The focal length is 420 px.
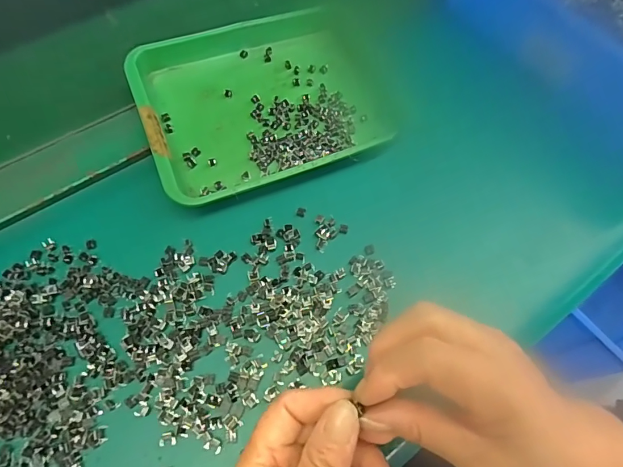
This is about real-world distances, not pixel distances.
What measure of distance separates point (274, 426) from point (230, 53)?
333mm

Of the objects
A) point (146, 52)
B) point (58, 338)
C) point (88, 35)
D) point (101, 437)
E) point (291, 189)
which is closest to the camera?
point (101, 437)

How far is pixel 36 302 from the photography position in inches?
11.64

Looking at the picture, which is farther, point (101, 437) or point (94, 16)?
point (94, 16)

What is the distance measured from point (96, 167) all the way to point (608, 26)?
499mm

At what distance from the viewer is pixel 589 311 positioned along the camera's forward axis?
1.063 metres

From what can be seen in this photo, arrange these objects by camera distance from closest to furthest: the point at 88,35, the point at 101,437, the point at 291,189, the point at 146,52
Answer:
the point at 101,437, the point at 291,189, the point at 146,52, the point at 88,35

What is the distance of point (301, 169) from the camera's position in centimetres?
33.6

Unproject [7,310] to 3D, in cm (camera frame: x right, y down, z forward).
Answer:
(-20.4, 5.2, 28.7)

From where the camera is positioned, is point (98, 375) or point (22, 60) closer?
point (98, 375)

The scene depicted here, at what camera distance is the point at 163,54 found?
1.274 ft

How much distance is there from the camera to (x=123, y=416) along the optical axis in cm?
26.5

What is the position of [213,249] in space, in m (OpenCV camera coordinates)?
(-0.074, 0.012, 0.319)

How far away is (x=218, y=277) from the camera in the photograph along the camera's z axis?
0.310 m

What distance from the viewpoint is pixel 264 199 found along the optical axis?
13.23 inches

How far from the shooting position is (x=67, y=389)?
0.889 feet

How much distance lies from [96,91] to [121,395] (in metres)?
0.284

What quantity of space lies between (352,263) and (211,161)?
0.144 m

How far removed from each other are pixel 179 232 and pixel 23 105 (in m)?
0.207

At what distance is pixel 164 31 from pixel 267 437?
411 millimetres

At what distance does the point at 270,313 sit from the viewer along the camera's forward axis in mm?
295

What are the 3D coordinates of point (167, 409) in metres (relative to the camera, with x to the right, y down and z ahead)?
(-0.090, 0.110, 0.265)

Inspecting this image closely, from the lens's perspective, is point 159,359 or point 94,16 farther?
point 94,16
